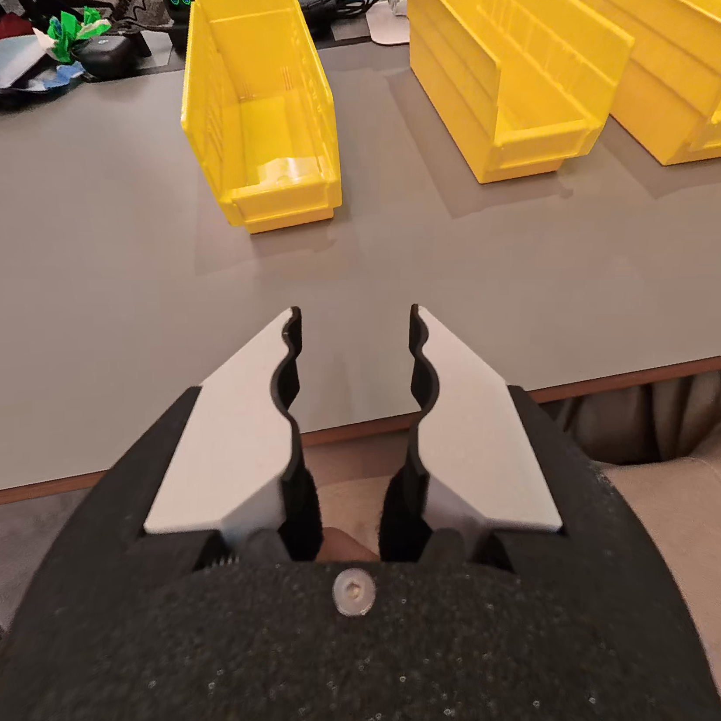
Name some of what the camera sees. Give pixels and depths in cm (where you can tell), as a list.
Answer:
- flat grey table [77,291]: 30.2 cm
- wider yellow bin [498,60]
- dark pouch [104,55]: 47.4 cm
- narrow yellow bin [258,110]: 42.8 cm

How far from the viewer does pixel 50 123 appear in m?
0.446

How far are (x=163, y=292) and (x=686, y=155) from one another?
48.7 cm

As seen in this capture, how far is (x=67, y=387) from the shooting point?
258mm

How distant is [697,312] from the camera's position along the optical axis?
25.3 cm

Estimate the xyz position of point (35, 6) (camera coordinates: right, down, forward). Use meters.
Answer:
(-1.916, -2.095, 1.997)

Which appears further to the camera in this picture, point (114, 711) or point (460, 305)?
point (460, 305)

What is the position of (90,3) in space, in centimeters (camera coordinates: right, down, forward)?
(-170.7, -226.7, 214.2)

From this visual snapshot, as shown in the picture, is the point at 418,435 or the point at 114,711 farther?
the point at 418,435

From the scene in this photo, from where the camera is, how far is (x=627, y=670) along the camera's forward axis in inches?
1.75

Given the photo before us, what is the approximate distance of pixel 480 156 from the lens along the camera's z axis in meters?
0.315

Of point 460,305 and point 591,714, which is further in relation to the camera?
point 460,305

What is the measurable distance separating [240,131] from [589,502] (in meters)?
0.480

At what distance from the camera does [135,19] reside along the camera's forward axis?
6.995ft

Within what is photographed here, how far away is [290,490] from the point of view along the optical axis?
71 millimetres

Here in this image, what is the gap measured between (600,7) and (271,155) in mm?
378

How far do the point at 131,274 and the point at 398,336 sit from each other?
9.58 inches

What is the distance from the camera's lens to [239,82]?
16.85 inches
